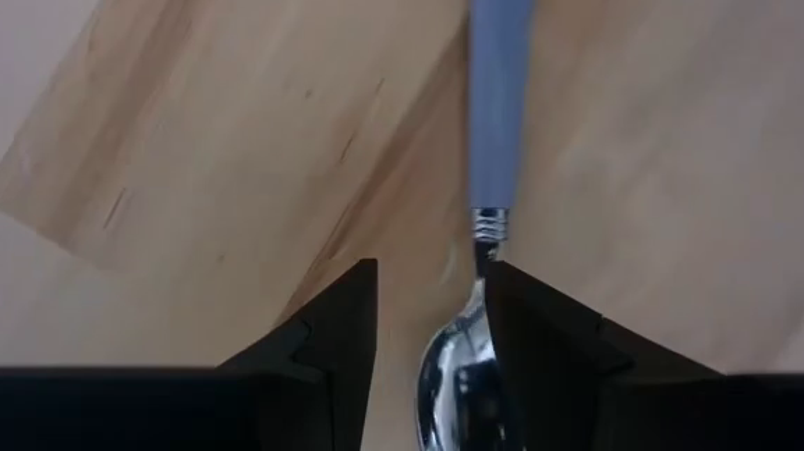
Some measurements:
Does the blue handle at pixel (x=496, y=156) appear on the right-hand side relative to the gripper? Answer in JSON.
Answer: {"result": true}
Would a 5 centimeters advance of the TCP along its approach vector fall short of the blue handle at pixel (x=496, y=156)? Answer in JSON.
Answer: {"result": false}
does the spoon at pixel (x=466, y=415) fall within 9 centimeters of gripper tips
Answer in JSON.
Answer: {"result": true}
